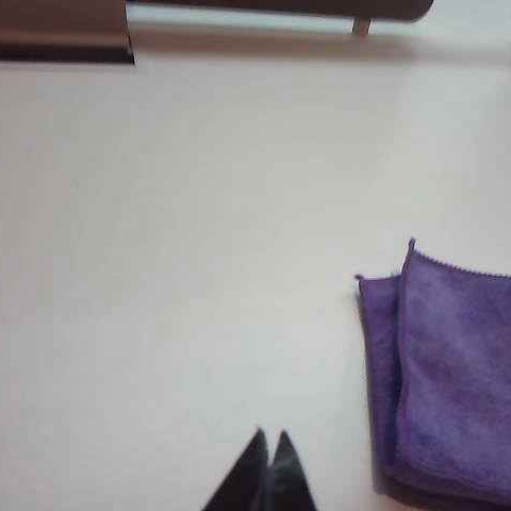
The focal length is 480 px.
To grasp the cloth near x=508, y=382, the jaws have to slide right.
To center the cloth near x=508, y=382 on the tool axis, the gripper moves 4.1 in right and 3.8 in down.
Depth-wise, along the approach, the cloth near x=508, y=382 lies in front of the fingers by 4.7 in.
